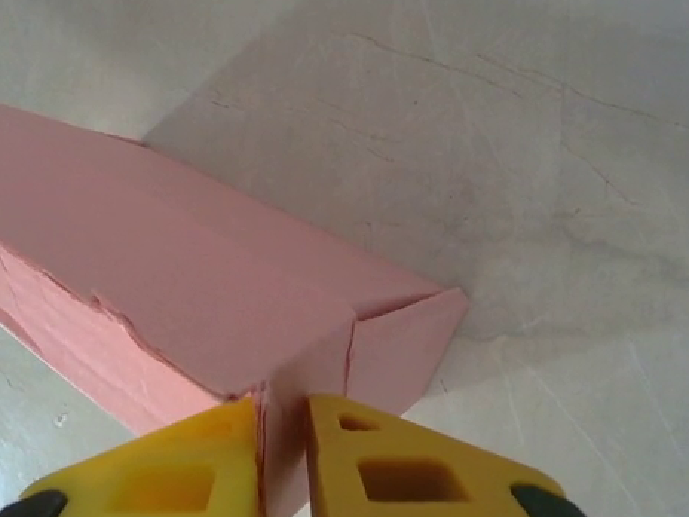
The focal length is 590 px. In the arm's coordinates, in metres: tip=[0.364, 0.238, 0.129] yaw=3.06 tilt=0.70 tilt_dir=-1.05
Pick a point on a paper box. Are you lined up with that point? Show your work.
Paper box: at (150, 253)
Where the gripper would land if lowered straight down: (284, 428)
Error right in the image ≈ -0.031 m
Error up in the image ≈ 0.029 m
Image right, in the arm's axes = (cos(yaw), sin(yaw)) = (cos(3.06), sin(3.06)) = (-0.997, 0.082)
Image up, in the arm's axes = (-sin(yaw), cos(yaw)) = (-0.082, -0.997)
Move = error right × image right + error up × image up = -0.031 × (-0.997, 0.082) + 0.029 × (-0.082, -0.997) = (0.029, -0.031) m
Goal = tip + move = (0.364, 0.238) + (0.029, -0.031) = (0.393, 0.207) m
Length of the move = √(0.029² + (-0.031)²) = 0.042 m
Lined up (within 0.02 m)? 0.042 ≥ 0.02, so no
